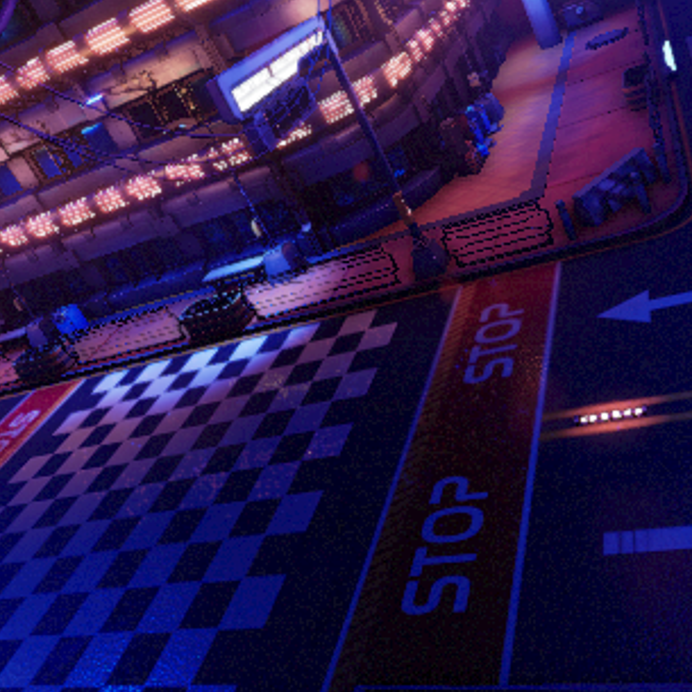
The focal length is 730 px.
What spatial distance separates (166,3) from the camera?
19915mm

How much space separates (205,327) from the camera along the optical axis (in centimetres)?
2260

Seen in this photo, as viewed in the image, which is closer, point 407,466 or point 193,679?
point 193,679

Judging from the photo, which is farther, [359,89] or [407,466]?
[359,89]

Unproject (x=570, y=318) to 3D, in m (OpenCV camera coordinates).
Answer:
(4.74, -0.64, 15.01)

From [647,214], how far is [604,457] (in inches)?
298

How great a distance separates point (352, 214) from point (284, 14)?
6736 millimetres

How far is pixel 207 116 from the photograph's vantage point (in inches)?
919

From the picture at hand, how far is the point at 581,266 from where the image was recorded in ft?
53.9

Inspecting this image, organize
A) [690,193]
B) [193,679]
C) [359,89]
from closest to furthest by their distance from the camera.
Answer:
[193,679]
[690,193]
[359,89]

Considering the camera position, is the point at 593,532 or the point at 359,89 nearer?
the point at 593,532

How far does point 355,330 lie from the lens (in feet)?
62.8

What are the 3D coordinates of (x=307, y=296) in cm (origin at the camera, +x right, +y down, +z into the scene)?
(-104, -157, 2102)

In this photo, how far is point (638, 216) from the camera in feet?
54.7

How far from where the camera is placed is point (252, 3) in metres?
20.3

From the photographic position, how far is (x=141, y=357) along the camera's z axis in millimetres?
24121

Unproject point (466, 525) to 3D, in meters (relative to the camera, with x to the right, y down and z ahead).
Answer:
(1.94, 2.70, 11.93)

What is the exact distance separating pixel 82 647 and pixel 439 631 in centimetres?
688

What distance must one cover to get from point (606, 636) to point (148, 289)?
22.3 meters

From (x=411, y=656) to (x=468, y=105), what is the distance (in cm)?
2399

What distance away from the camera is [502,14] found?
39.4m

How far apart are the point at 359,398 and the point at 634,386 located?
606 cm

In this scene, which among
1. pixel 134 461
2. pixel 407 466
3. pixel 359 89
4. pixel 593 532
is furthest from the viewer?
pixel 359 89
